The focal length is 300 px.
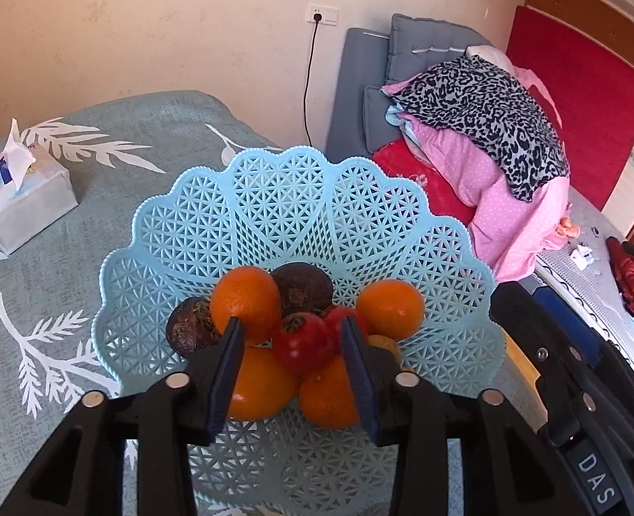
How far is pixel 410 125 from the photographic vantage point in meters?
1.17

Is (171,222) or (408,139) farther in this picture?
(408,139)

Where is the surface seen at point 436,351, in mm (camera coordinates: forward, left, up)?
(159, -71, -55)

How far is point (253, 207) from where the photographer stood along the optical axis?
0.667 ft

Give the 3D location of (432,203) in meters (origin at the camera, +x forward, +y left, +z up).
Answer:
(1.156, -0.486, 0.222)

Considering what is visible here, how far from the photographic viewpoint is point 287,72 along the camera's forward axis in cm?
109.8

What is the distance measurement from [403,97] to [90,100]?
4.127 feet

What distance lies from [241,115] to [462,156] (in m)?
0.92

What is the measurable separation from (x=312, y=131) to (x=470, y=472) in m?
1.54

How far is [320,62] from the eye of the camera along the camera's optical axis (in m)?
1.15

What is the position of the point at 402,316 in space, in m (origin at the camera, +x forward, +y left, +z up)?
(0.159, -0.048, -0.033)

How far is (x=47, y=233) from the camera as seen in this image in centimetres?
17.5

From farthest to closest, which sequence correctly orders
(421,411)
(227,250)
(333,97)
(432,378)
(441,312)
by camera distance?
(333,97) → (227,250) → (441,312) → (432,378) → (421,411)

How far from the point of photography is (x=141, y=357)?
0.12m

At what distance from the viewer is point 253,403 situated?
121 millimetres

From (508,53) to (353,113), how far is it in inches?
107.13

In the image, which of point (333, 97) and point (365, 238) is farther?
point (333, 97)

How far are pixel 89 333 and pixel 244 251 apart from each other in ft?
0.40

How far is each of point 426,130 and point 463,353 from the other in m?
1.21

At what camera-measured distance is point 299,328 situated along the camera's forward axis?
12.6cm

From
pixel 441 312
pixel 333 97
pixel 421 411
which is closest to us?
pixel 421 411

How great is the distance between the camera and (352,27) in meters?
1.10

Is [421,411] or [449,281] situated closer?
[421,411]
